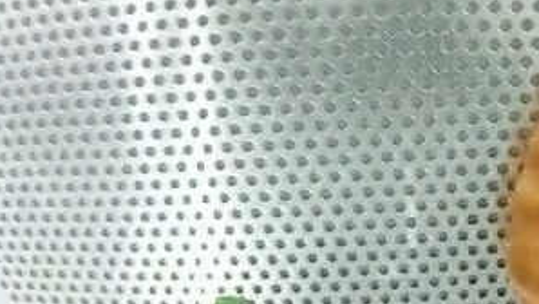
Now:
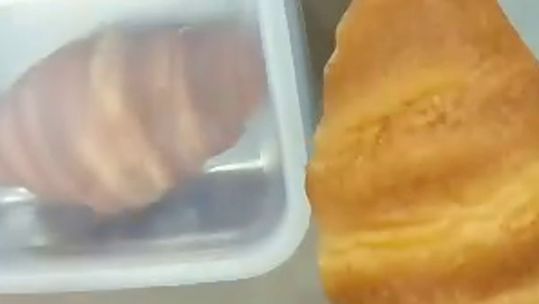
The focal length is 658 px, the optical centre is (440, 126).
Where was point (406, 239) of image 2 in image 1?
moved
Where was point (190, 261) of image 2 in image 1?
out of view
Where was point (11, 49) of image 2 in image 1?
out of view
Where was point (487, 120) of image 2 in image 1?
moved
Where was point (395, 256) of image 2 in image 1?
moved
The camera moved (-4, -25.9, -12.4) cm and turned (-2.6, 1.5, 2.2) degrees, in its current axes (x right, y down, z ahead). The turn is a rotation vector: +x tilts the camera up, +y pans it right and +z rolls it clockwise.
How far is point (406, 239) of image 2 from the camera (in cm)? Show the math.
Same point in image 1: it moved, so can't triangulate
Depth by eye ≈ 9.8 cm
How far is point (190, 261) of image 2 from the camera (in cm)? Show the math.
Same point in image 1: out of view, so can't triangulate
Depth by eye ≈ 21.8 cm
